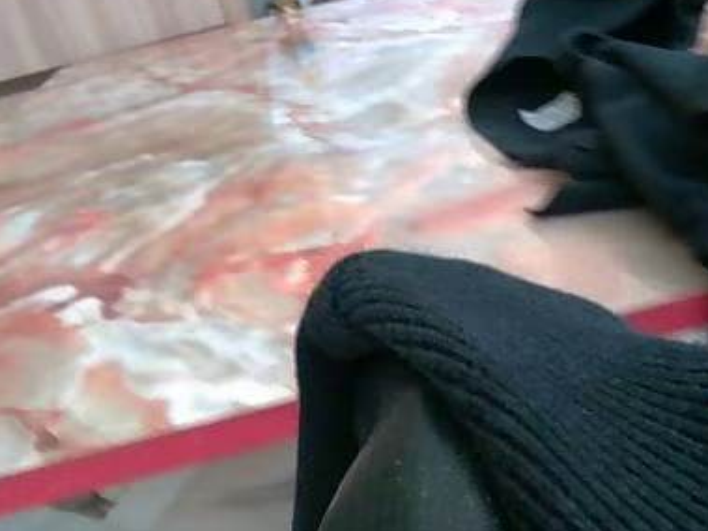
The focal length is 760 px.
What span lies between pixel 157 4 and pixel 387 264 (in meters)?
1.108

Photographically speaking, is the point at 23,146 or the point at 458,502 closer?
the point at 458,502

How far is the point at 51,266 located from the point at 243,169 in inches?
5.70

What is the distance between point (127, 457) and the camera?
312mm

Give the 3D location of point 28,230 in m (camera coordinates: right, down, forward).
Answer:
(-0.223, -0.023, 0.553)

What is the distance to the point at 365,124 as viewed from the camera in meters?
0.578

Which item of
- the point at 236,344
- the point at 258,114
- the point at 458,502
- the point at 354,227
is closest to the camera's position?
the point at 458,502

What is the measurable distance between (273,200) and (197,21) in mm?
715

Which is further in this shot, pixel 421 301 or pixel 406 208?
pixel 406 208

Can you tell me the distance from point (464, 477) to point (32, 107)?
95.8cm

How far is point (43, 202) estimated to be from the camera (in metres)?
0.600

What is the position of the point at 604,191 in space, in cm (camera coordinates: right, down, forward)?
(12.2, -3.6, 35.9)

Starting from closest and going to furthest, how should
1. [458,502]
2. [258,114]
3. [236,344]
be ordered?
[458,502] < [236,344] < [258,114]

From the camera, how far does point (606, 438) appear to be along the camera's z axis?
5.9cm

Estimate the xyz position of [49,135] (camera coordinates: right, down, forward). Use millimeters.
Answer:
(-294, -126, 782)

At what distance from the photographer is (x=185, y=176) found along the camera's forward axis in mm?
572

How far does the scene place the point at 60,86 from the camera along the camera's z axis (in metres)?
0.977

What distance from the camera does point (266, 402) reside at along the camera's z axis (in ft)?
1.006

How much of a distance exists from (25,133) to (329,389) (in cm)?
80.4

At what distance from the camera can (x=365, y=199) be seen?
0.454 m

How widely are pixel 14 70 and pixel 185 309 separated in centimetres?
87.8

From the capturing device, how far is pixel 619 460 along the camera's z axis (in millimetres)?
57

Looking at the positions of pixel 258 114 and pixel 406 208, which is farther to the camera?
pixel 258 114
